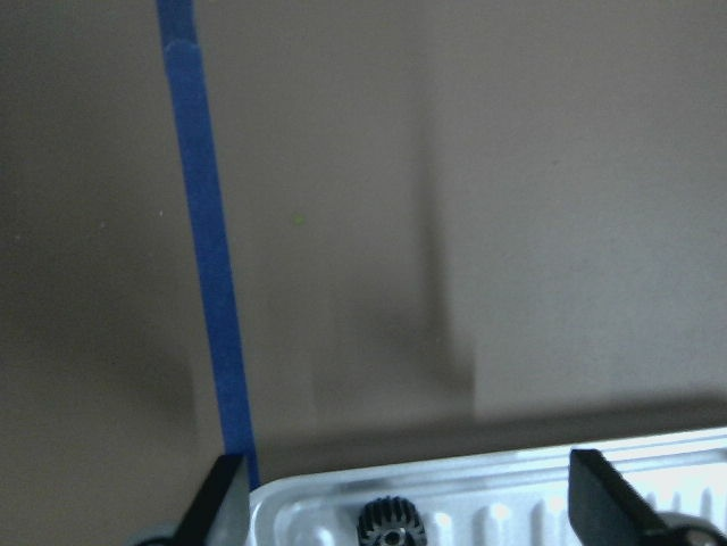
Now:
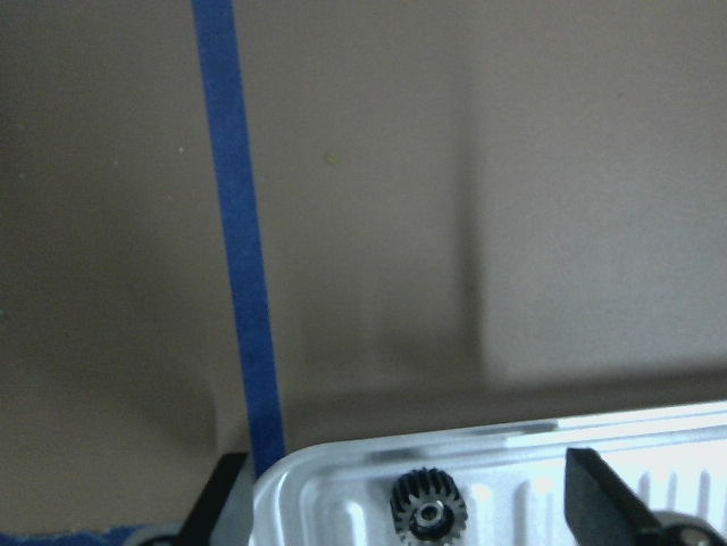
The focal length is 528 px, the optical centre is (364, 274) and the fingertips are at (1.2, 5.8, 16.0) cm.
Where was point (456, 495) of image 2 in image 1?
[416, 522]
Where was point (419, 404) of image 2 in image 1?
[384, 438]
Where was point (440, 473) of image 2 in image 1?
[402, 501]
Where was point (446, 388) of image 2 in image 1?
[410, 424]
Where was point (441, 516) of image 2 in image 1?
[403, 542]
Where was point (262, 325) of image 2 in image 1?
[237, 367]
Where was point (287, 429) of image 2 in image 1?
[261, 464]
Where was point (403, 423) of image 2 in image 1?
[370, 457]
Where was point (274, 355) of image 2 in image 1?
[248, 394]
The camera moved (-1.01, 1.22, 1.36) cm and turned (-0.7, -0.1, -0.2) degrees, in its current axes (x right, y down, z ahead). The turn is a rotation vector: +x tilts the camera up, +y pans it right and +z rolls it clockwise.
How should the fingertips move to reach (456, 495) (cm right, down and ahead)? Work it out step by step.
In image 1: (416, 522)
Lens distortion: small
Without the rotation = (416, 522) rotated by (0.7, 0.1, 0.2) degrees = (416, 514)
Parallax in x = 416 - 456 = -40 px
Pixels from centre = 416 - 364 = 52 px
Depth = (focal length * move right - pixels from centre * move ahead) / parallax = (528 * (-1.01) - 52 * 1.36) / (-40) = (-533.28 - 70.72) / (-40) = -604 / (-40) = 15.1 cm
Right of the camera = (x - centre x) * depth / focal length = (456 - 364) * 15.1 / 528 = 2.6 cm
Down from the camera = (y - centre y) * depth / focal length = (495 - 274) * 15.1 / 528 = 6.3 cm
From the fingertips = (right, down, depth) - fingertips = (2.6, 6.3, 15.1) - (1.2, 5.8, 16.0) = (1.4, 0.5, -0.9) cm
Between the fingers? yes
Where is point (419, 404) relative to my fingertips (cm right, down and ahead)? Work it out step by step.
In image 1: (384, 438)
Lens distortion: small
Without the rotation = (384, 438) rotated by (0.7, 0.1, 0.2) degrees = (384, 431)
Parallax in x = 384 - 419 = -35 px
Pixels from centre = 384 - 364 = 20 px
Depth = (focal length * move right - pixels from centre * move ahead) / parallax = (528 * (-1.01) - 20 * 1.36) / (-35) = (-533.28 - 27.2) / (-35) = -560.48 / (-35) = 16.0 cm
Right of the camera = (x - centre x) * depth / focal length = (419 - 364) * 16.0 / 528 = 1.7 cm
Down from the camera = (y - centre y) * depth / focal length = (404 - 274) * 16.0 / 528 = 3.9 cm
From the fingertips = (right, down, depth) - fingertips = (1.7, 3.9, 16.0) - (1.2, 5.8, 16.0) = (0.5, -1.9, 0.0) cm
Between the fingers? no
